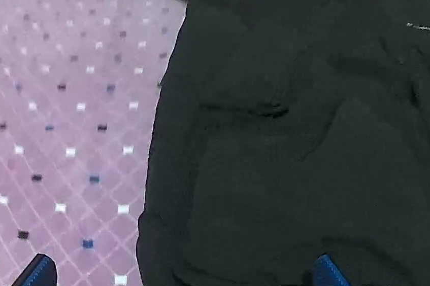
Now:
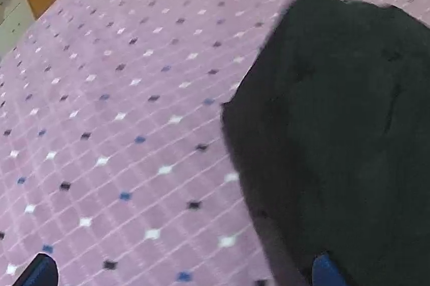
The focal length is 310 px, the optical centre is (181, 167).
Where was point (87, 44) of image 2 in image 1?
out of view
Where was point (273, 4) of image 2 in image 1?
out of view
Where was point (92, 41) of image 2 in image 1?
out of view
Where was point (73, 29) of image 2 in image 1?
out of view
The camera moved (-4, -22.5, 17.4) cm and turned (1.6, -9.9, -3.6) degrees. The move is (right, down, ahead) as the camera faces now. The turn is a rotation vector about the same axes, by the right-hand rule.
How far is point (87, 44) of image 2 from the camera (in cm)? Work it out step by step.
Match in image 1: out of view, so can't triangulate
Depth by eye ≈ 39.9 cm
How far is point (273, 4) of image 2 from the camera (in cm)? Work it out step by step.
Match in image 1: out of view, so can't triangulate
Depth by eye ≈ 40.1 cm
